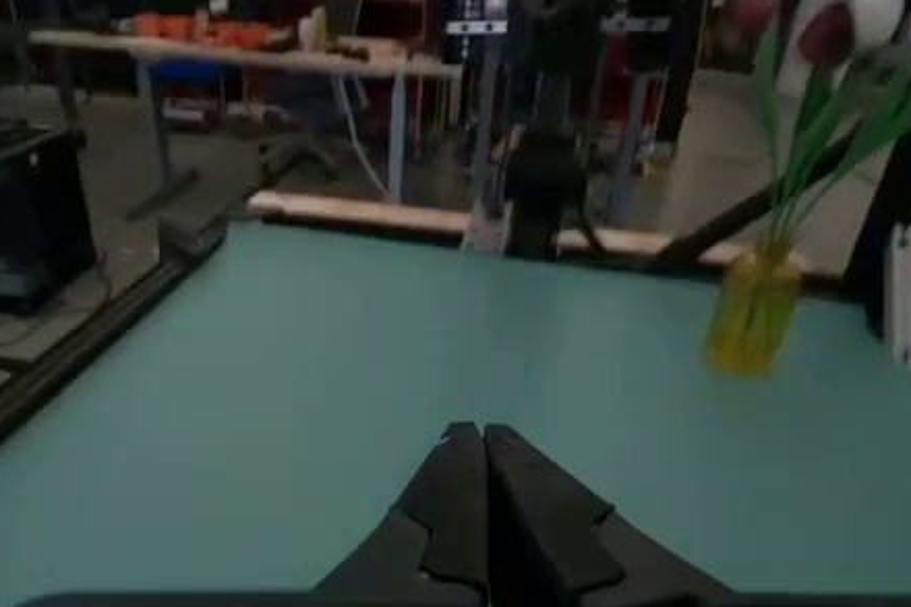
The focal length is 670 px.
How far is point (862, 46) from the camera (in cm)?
42.9
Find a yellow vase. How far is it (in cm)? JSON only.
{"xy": [762, 278], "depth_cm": 59.7}
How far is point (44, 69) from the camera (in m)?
3.836
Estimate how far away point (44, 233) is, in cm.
237.6
